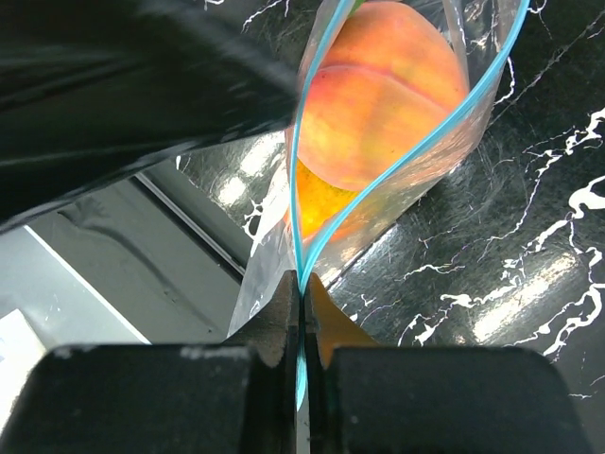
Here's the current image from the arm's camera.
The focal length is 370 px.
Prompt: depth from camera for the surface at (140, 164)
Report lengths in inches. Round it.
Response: 3 in, roughly.

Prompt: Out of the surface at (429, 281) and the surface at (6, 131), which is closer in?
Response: I'd say the surface at (6, 131).

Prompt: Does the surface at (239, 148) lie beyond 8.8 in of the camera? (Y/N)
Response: Y

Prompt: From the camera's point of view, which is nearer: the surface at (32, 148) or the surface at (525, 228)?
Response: Should be the surface at (32, 148).

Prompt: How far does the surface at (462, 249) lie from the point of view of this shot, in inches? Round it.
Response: It's 10 in away.

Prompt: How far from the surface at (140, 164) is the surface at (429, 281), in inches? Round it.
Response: Just about 9 in.

